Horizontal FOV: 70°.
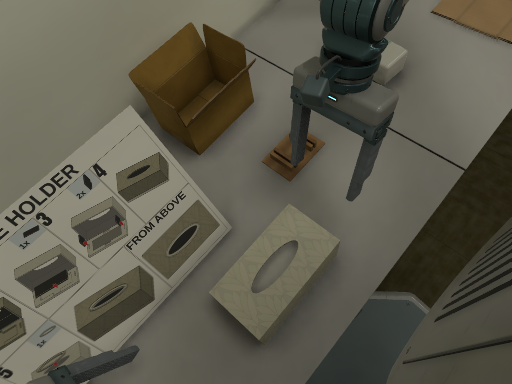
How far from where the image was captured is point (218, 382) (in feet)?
1.99

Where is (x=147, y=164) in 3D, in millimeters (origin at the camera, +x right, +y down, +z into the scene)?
(-175, -44, 592)

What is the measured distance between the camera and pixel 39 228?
52.3 cm

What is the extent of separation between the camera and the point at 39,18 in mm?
616

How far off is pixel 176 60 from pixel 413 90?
1.751ft

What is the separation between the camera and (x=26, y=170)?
29.82 inches

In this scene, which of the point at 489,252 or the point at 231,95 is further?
the point at 231,95

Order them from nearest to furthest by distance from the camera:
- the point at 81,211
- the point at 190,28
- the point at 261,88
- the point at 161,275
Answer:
the point at 81,211 → the point at 161,275 → the point at 190,28 → the point at 261,88

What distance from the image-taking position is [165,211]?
631 millimetres

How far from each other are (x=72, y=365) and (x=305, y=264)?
0.35 meters

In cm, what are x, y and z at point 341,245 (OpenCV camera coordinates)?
(16.0, 10.0, 68.6)

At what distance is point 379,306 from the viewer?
109.9cm

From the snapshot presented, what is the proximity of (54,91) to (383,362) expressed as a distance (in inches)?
41.56

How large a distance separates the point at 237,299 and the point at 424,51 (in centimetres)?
73.2

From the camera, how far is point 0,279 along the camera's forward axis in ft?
1.67

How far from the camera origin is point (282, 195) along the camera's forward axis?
2.459ft

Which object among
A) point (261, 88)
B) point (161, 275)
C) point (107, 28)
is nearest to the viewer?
point (161, 275)

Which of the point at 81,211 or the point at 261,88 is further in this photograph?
the point at 261,88

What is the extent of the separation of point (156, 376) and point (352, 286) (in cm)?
37.1

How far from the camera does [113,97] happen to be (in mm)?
817

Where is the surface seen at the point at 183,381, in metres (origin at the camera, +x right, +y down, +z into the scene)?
(-0.121, 0.317, 0.613)

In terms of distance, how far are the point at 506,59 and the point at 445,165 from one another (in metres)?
0.33

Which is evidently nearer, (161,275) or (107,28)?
(161,275)
